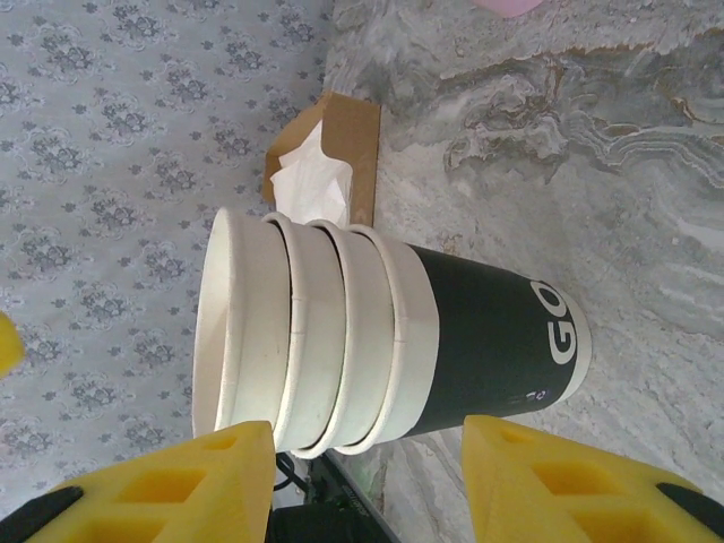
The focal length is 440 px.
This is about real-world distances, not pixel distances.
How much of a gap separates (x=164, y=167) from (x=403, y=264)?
0.508 meters

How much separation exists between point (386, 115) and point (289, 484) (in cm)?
41.5

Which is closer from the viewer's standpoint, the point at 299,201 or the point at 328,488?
the point at 328,488

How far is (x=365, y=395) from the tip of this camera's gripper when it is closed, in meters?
0.038

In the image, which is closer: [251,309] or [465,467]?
[465,467]

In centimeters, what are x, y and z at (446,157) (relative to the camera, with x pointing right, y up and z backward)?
(5.8, 8.1, -31.2)

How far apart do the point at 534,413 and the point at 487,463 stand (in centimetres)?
16.3

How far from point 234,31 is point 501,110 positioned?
0.454m

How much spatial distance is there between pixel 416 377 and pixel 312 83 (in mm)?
582

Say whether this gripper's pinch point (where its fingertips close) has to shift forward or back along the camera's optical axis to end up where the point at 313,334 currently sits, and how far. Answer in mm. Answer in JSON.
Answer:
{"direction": "forward", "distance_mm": 29}

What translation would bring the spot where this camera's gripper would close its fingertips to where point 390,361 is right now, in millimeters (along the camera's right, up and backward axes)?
(7, 8, -40)

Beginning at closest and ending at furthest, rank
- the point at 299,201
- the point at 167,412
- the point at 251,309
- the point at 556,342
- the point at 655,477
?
the point at 655,477, the point at 251,309, the point at 556,342, the point at 299,201, the point at 167,412

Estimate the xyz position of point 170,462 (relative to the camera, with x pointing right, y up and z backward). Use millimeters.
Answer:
(-32, -31, -72)

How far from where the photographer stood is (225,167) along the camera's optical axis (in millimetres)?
590

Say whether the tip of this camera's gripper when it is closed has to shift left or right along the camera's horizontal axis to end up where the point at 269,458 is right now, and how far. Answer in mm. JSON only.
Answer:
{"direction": "left", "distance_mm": 20}

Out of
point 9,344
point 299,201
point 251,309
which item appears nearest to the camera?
point 251,309

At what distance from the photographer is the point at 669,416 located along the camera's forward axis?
0.166m

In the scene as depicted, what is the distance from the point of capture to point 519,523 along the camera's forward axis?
0.204 feet

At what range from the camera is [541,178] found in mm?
233

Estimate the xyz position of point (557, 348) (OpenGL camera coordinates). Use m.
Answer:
(0.079, -0.031, -0.180)

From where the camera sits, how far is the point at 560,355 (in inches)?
7.15

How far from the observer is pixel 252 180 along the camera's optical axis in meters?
0.608

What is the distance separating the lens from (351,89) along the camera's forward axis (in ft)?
1.588

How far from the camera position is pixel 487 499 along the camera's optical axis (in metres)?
0.078

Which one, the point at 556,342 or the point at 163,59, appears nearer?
the point at 556,342

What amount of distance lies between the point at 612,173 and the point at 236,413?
7.28 inches

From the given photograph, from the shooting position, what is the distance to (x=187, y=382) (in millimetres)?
603
